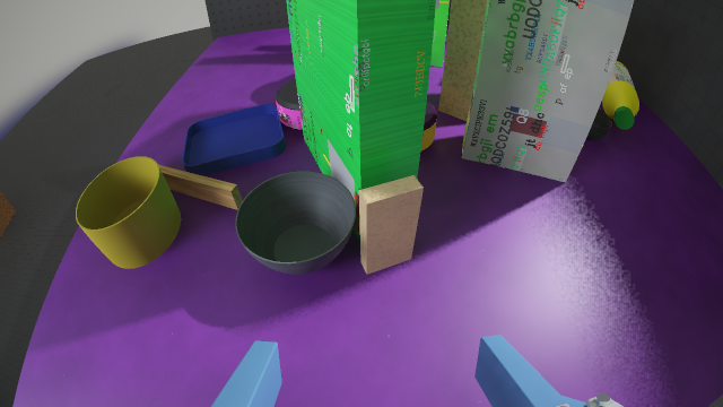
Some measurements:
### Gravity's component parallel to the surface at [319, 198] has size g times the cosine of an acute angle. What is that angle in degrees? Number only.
25

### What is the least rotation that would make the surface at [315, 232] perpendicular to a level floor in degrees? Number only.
89

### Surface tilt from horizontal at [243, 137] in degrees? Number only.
0

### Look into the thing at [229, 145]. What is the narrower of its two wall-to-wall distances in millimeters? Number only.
90

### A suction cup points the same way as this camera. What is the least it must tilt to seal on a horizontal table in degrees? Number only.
44

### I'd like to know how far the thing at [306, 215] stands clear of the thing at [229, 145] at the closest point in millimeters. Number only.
85

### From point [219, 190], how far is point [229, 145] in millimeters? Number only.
98

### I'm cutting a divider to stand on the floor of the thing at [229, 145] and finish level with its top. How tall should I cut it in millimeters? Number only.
14

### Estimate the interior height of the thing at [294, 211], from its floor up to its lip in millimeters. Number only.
41

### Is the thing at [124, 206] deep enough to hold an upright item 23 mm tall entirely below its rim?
Yes

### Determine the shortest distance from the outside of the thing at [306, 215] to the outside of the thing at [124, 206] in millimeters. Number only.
76

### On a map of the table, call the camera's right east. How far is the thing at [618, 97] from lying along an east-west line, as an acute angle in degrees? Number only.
57

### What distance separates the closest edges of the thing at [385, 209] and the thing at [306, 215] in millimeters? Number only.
4

